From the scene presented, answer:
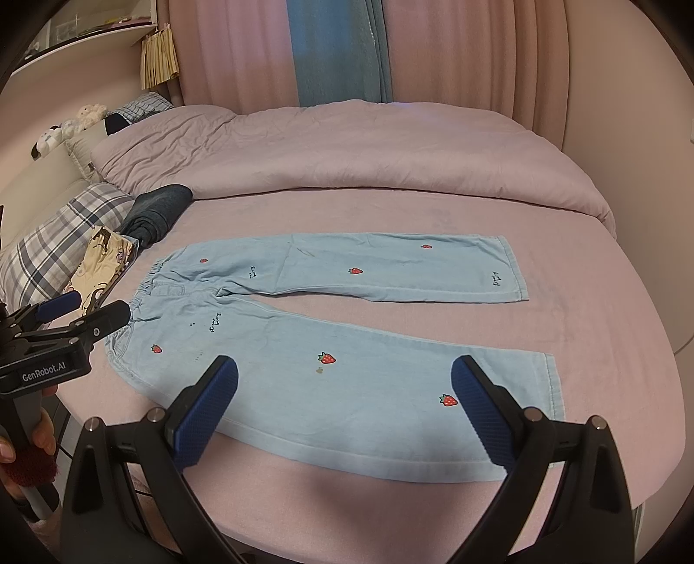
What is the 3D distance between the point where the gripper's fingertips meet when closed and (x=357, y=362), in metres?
0.17

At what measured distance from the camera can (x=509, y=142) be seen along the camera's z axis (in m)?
0.61

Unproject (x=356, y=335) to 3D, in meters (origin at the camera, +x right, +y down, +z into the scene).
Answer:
(0.010, 0.066, 0.321)

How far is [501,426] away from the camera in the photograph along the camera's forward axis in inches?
2.74

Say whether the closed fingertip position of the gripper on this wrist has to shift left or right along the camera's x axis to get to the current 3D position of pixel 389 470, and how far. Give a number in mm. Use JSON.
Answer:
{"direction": "right", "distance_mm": 38}

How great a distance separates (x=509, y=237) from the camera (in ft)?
1.41

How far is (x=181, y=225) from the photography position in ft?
1.97

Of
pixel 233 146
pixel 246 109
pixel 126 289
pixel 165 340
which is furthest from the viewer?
pixel 246 109

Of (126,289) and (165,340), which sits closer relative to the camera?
(165,340)

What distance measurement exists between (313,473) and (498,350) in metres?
0.25

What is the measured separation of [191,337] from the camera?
1.100 feet

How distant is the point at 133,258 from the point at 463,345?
2.379 ft

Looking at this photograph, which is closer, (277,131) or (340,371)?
(340,371)

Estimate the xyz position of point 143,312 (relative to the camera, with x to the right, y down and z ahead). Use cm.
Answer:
(-36.3, 5.6, 37.1)

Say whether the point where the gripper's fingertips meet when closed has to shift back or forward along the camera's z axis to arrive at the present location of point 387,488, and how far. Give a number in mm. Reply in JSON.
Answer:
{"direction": "forward", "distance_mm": 62}

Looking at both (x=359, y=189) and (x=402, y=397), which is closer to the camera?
(x=402, y=397)

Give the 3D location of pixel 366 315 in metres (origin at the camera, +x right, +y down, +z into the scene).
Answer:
(0.024, 0.044, 0.344)

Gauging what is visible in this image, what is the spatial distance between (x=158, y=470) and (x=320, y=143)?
2.581 feet

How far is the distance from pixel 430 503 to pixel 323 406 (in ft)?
0.50

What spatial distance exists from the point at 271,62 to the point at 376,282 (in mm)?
1363

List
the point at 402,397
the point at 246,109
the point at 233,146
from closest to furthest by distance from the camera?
the point at 402,397 → the point at 233,146 → the point at 246,109

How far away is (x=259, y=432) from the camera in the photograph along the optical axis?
23.9 cm

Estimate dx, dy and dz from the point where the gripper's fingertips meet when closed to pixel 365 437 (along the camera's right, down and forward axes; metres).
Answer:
(0.016, 0.118, 0.102)

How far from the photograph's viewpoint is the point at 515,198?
1.695ft

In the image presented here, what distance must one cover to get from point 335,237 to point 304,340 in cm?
20.4

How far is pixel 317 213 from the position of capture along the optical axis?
1.791 feet

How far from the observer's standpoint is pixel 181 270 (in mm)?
425
